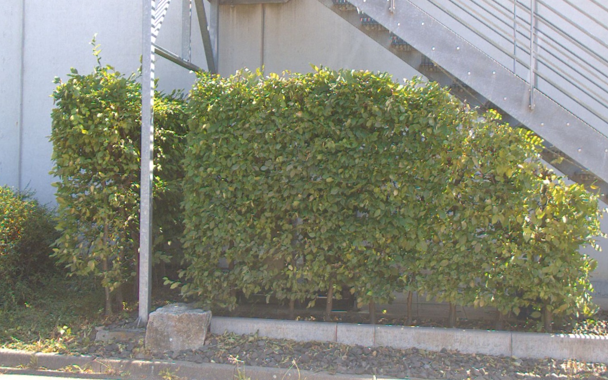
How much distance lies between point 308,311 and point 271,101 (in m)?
1.79

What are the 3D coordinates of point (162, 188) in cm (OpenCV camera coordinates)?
(-121, -1, 619)

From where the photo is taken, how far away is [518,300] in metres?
5.38

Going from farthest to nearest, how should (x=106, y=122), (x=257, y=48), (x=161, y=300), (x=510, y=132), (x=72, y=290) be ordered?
(x=257, y=48)
(x=72, y=290)
(x=161, y=300)
(x=106, y=122)
(x=510, y=132)

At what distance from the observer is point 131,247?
7.19 metres

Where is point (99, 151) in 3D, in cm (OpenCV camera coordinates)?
(-172, -31, 605)

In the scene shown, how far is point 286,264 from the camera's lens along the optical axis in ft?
20.7

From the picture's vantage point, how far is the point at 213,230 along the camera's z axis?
565cm

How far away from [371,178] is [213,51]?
3.00 meters

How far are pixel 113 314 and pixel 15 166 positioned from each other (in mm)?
3118

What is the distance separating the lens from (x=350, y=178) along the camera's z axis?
18.0 feet

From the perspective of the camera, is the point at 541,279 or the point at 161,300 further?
the point at 161,300

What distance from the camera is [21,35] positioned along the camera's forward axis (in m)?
8.35

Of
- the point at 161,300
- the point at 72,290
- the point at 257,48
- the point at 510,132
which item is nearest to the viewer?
the point at 510,132

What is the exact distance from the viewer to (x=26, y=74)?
8346 mm

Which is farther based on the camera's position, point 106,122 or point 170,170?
point 170,170

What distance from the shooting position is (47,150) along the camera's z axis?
8.31 m

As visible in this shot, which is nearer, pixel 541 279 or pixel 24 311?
pixel 541 279

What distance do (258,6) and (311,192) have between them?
283 cm

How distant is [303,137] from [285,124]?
17 cm

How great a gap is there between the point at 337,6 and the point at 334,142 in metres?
1.62

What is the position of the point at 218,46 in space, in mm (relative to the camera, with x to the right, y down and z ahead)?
(-939, -1484, 7832)

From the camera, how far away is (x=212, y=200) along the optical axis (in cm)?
564
